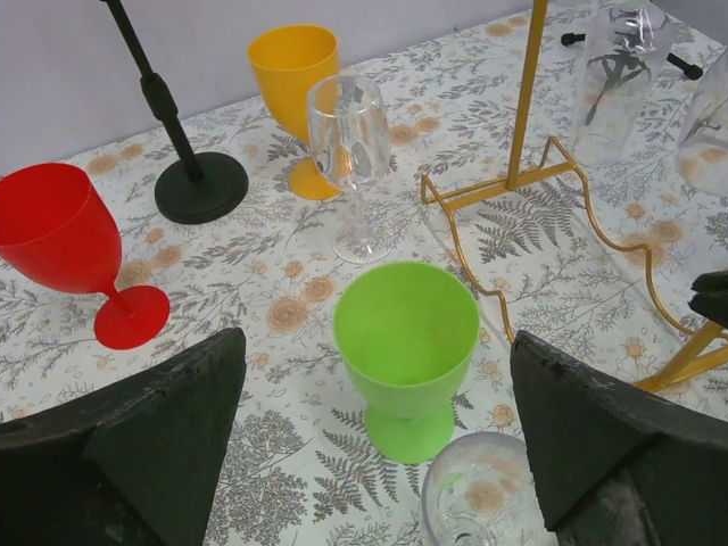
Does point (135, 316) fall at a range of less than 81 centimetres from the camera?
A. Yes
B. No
A
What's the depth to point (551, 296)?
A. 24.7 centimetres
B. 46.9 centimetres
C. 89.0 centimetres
B
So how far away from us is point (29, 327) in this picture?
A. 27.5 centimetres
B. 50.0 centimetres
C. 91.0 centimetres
B
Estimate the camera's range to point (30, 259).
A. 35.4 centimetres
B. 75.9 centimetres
A
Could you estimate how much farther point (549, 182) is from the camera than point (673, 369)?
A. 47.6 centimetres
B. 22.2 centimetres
B
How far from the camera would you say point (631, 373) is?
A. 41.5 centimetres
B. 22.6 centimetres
A
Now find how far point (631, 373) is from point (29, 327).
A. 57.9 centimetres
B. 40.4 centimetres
A
